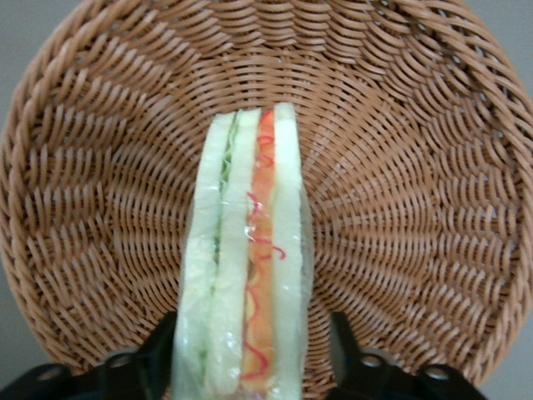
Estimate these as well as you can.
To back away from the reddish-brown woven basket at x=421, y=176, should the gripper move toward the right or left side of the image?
left
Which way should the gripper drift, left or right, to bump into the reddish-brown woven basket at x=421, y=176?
right
